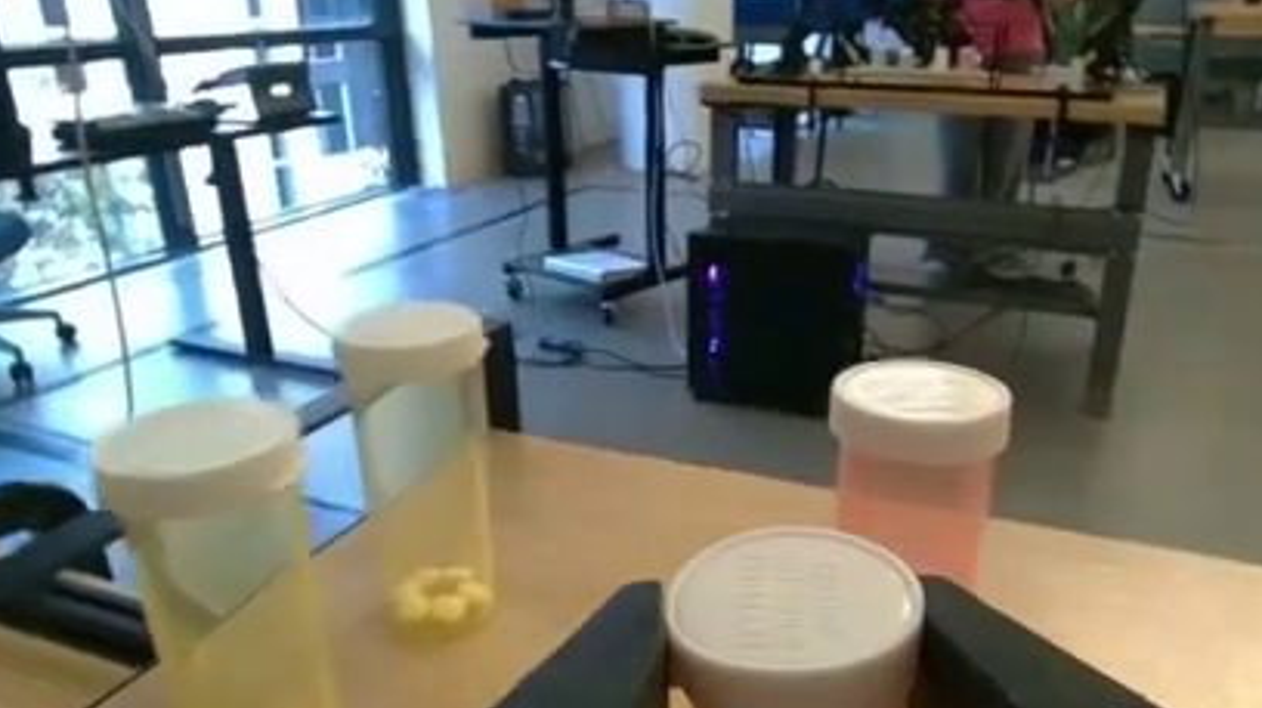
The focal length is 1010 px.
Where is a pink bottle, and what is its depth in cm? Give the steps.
Location: (917, 412)
Endpoints: (844, 448), (991, 482)
Size in the image = sqrt((991 - 844)**2 + (482 - 448)**2) = 151 px
Real size ~ 2.3 cm
Depth = focal length * real size / size in the image = 1010 * 2.3 / 151 = 15.4 cm
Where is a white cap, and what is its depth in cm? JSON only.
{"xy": [793, 601], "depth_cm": 10.1}
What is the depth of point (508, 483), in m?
0.26
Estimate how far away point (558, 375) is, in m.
2.99
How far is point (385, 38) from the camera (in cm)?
473.2
